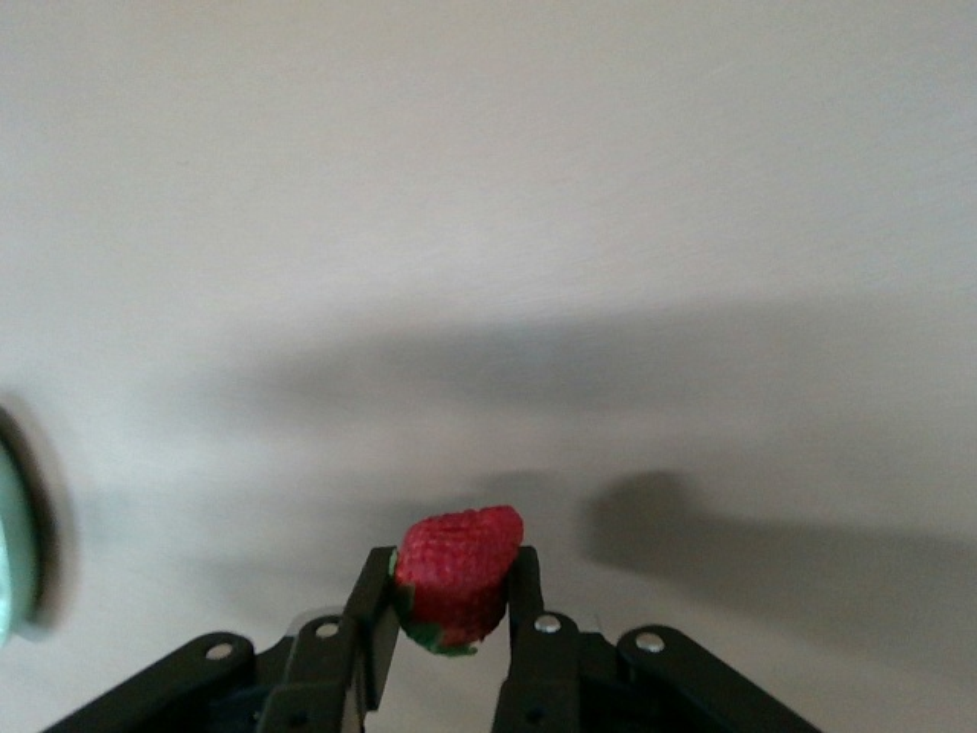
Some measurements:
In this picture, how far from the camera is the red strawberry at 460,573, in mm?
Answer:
Around 141 mm.
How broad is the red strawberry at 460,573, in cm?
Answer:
Maybe 2.8 cm.
